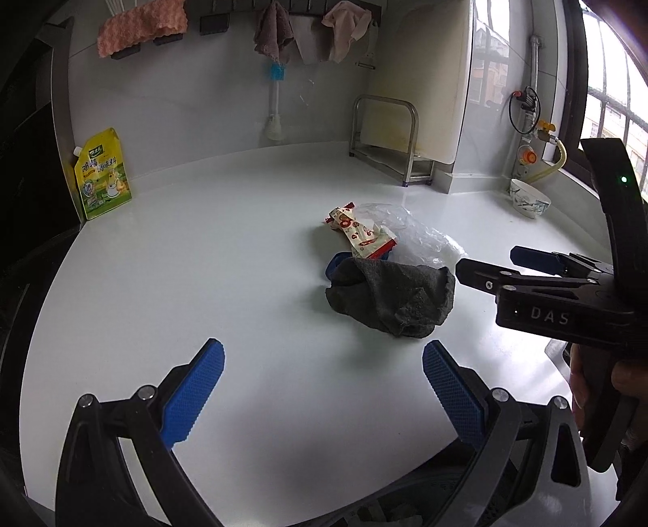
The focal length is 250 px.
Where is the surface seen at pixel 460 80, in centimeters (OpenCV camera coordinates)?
(22.4, -31.5, 27.0)

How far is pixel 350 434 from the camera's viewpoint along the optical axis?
0.138 meters

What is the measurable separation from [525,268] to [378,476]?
0.337 m

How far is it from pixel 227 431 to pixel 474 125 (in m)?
0.599

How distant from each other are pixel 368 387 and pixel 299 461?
0.072 meters

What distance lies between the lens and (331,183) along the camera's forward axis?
433 mm

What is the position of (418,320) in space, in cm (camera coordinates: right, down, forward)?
(6.5, 3.3, 15.9)

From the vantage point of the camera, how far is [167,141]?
1.283 feet

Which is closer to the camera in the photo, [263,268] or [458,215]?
[263,268]

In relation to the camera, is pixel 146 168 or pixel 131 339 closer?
pixel 131 339

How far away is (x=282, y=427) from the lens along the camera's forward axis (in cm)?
14.0

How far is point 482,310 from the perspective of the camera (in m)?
0.221

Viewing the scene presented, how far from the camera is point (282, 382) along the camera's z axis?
0.541 ft

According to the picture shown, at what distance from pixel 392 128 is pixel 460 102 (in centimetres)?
16.3

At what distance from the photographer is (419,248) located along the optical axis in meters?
0.227

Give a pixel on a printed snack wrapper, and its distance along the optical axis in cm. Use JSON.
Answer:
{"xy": [361, 235], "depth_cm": 24.6}

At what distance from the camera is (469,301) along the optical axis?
0.230 m

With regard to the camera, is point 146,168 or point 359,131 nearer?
point 146,168
